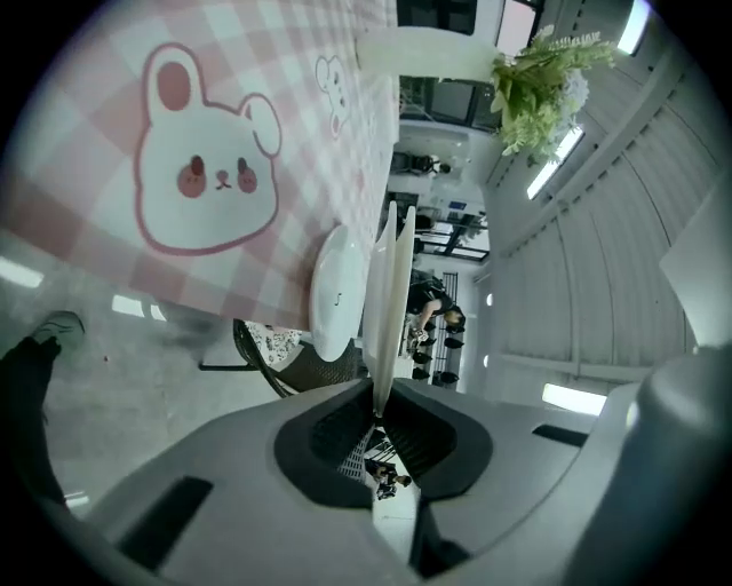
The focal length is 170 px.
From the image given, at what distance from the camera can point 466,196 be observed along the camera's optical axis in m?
3.894

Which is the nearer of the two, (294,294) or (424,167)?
(294,294)

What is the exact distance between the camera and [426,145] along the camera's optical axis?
97.97 inches

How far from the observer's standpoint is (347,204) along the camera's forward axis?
0.211 m

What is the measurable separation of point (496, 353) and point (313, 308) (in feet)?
11.805

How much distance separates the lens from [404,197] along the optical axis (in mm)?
4276

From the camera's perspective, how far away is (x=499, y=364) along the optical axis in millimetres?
2599

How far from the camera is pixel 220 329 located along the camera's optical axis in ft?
2.290

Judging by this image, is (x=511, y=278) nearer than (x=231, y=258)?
No

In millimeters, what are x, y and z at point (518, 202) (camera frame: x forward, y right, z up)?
(2417, 2725, 1709)

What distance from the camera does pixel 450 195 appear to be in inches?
157.69

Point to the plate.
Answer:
[389,298]

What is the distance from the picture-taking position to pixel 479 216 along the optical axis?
14.799ft

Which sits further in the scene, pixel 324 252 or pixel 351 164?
pixel 351 164

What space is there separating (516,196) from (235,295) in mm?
4126

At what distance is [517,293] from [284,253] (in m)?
3.519

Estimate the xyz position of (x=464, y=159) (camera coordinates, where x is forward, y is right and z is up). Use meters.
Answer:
(2.554, 1.758, 2.539)

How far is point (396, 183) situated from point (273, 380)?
4114 mm
